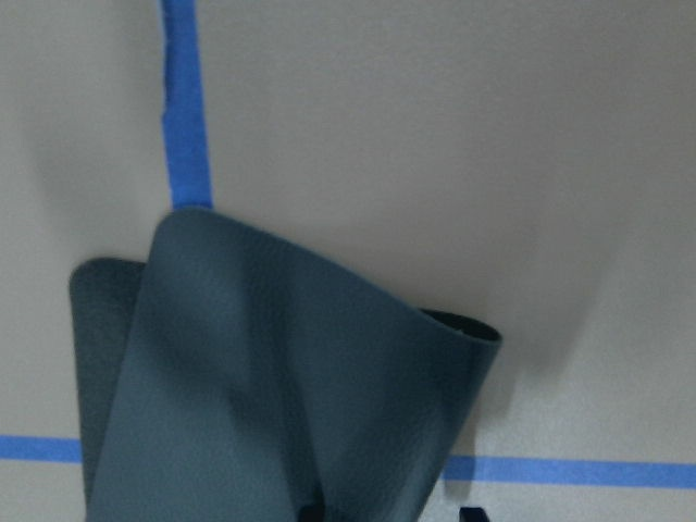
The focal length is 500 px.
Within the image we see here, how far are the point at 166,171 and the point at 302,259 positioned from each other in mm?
39

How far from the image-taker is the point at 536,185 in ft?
0.390

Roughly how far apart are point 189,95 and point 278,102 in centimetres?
2.0

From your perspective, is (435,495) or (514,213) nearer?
(514,213)

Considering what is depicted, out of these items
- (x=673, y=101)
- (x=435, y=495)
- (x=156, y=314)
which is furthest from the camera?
(x=435, y=495)

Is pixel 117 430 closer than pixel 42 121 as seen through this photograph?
No

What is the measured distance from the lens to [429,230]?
125 mm

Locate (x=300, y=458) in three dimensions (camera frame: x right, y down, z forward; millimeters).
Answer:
(-13, 55, 139)

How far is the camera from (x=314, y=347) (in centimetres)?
13.2

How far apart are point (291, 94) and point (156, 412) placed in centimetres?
9.8

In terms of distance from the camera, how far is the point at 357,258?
0.129 m

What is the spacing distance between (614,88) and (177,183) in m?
0.102

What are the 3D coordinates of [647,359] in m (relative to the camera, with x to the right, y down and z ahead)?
(0.082, 0.028, 0.138)

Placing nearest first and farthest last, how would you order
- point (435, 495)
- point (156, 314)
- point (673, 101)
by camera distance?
point (673, 101)
point (156, 314)
point (435, 495)

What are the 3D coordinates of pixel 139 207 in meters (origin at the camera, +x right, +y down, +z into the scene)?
(-0.052, -0.013, 0.126)

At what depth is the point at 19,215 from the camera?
0.420ft

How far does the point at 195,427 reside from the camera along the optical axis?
0.144 metres

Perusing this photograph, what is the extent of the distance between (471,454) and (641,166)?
0.312 feet

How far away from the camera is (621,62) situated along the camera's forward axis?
0.351 ft

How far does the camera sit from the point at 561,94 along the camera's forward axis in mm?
110

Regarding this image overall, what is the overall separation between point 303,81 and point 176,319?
0.230ft

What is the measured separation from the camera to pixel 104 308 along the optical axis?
0.448ft

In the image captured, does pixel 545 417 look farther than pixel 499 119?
Yes
